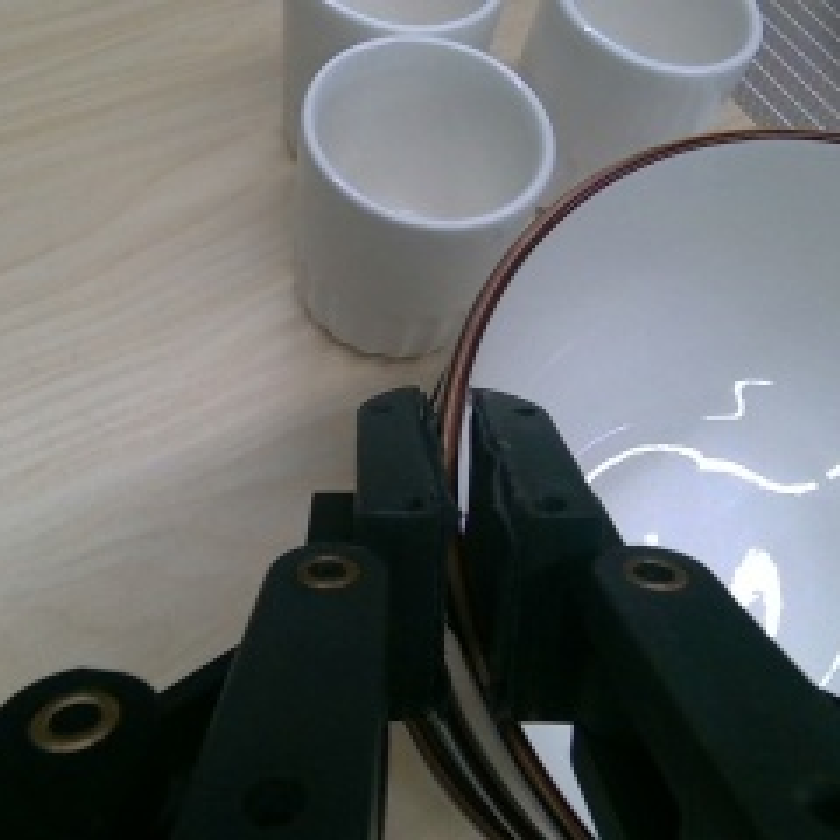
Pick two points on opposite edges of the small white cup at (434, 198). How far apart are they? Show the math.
True size ≈ 5.6 cm
Edge pixels: (300, 190), (534, 205)
Size in the image = sqrt((534 - 300)^2 + (205 - 190)^2) = 234 px
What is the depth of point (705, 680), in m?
0.06
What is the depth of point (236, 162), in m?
0.26
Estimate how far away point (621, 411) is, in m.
0.18
